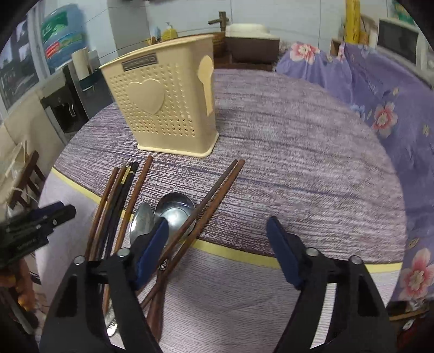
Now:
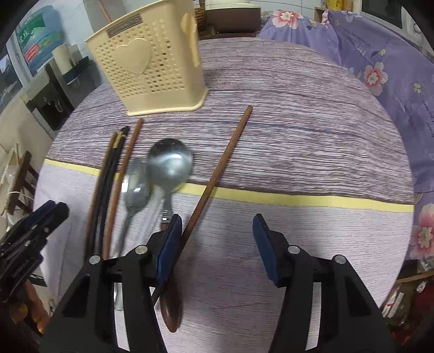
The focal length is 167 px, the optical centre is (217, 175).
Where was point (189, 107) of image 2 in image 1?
[198, 153]
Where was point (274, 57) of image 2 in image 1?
[287, 99]
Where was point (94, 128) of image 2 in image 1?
[103, 152]
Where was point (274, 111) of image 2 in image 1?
[280, 169]
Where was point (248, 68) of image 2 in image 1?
[261, 112]
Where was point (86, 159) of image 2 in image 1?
[94, 185]
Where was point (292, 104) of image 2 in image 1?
[298, 160]
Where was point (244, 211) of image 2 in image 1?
[237, 270]
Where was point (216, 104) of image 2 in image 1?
[225, 154]
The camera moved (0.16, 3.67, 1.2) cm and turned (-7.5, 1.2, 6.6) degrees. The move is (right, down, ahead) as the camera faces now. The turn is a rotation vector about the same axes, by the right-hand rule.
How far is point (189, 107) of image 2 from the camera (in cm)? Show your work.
In image 1: (198, 153)
Lens distortion: too large to triangulate
Depth ~ 21.4 cm
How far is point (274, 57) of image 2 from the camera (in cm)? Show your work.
In image 1: (287, 99)
Lens distortion: too large to triangulate
Depth ~ 29.4 cm
